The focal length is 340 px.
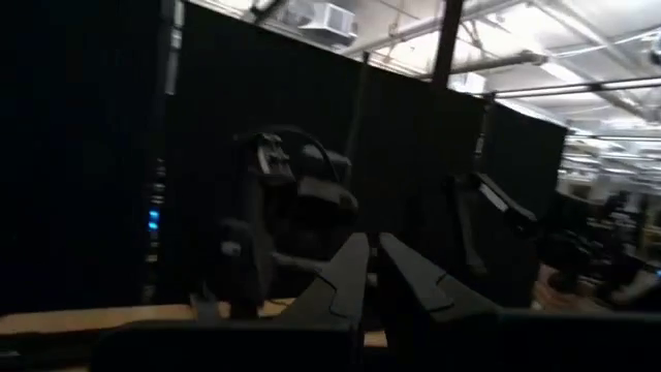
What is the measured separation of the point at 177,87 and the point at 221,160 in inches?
11.88

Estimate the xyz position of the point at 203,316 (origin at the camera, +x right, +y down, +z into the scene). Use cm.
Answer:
(-25.9, 25.5, 66.6)

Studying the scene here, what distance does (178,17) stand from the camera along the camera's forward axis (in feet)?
3.839

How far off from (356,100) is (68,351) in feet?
4.283

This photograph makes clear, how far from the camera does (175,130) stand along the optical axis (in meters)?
1.203

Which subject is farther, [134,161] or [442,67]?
[442,67]

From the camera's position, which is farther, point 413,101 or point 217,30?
point 413,101

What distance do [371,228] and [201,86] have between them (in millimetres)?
965

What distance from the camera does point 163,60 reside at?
1155mm

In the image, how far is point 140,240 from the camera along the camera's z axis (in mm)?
1192

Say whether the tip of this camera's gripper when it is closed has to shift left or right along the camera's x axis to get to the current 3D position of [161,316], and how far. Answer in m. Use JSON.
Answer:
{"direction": "left", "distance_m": 0.360}

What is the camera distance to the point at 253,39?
1.292 m

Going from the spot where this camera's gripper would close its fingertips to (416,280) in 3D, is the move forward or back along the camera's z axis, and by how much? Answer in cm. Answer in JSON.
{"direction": "back", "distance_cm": 3.9}

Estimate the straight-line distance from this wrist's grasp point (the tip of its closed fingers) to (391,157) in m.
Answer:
1.557

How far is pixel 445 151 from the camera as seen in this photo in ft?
5.797

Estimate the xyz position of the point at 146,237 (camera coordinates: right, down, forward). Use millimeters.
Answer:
(-676, 172, 1200)

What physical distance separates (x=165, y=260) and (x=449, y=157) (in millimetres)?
1429

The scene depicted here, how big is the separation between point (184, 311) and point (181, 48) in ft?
3.030

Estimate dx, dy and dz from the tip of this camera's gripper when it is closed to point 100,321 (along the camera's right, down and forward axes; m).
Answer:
(-0.447, 0.230, 0.513)

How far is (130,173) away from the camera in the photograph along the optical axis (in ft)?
3.775

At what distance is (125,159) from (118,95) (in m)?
0.213

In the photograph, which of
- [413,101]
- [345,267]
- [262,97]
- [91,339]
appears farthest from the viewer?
[413,101]

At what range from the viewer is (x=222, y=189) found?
1.311 meters

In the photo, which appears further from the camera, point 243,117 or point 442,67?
point 442,67

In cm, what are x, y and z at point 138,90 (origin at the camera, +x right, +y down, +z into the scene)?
(-66.2, -33.7, 113.0)

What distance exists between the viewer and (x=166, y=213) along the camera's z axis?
1224 mm

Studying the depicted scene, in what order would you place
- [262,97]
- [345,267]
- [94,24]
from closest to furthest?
[345,267]
[94,24]
[262,97]
